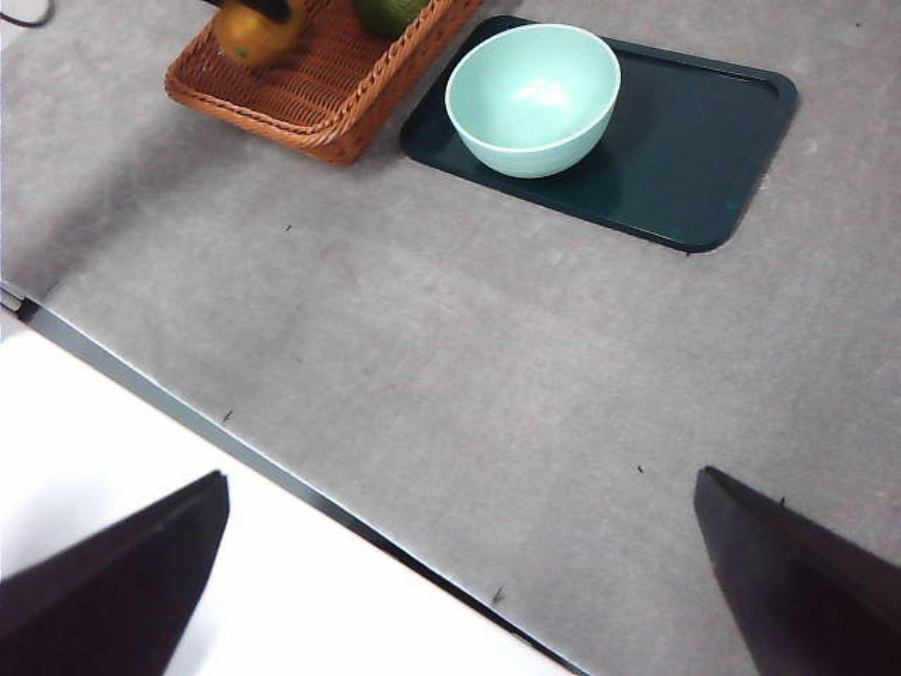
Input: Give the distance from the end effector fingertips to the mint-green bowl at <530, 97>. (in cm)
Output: It measures 43.1 centimetres.
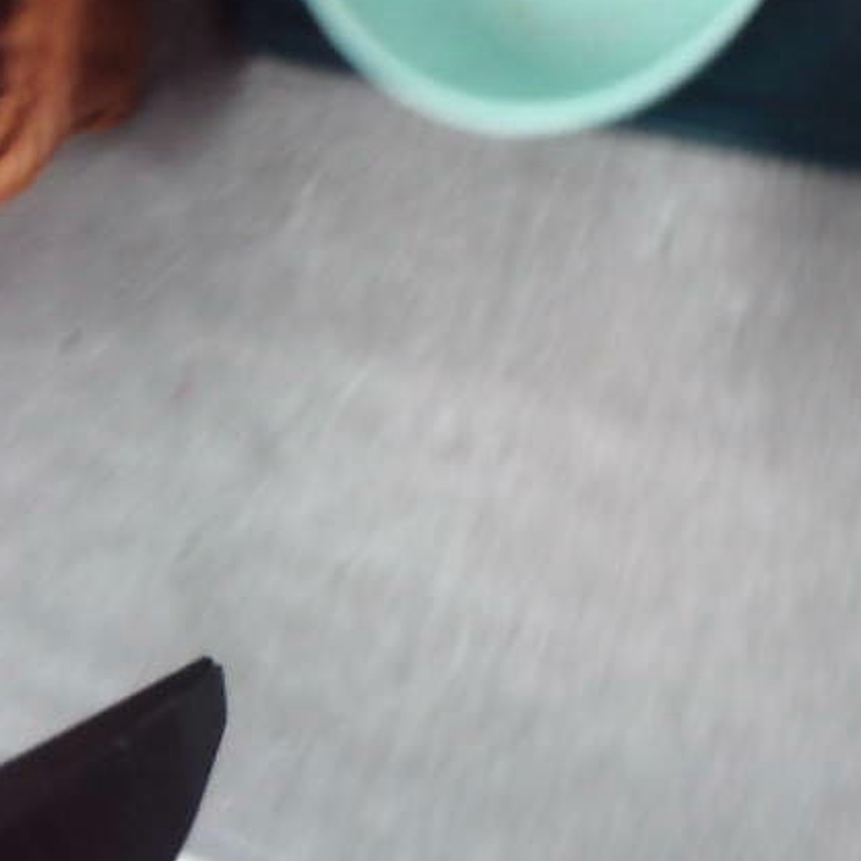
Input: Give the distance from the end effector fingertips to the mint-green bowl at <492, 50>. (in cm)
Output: It measures 17.8 centimetres.
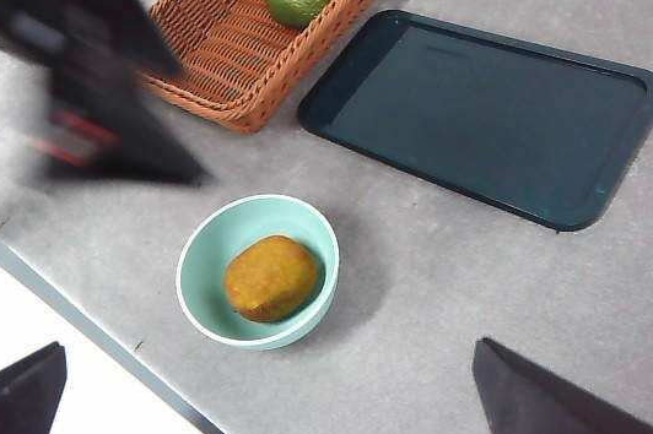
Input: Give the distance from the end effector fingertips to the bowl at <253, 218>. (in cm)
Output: It measures 32.6 centimetres.
